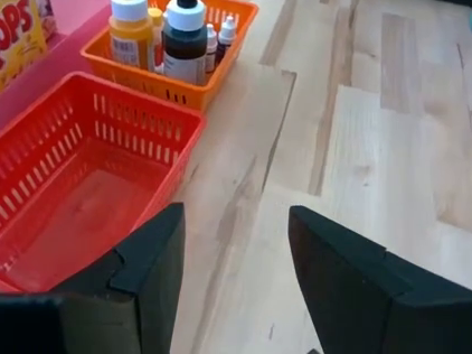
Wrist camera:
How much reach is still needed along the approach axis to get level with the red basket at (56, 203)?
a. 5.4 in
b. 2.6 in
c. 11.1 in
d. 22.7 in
a.
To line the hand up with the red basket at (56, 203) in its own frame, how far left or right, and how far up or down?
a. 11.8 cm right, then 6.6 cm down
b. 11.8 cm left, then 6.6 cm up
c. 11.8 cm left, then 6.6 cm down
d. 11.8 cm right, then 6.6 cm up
c.
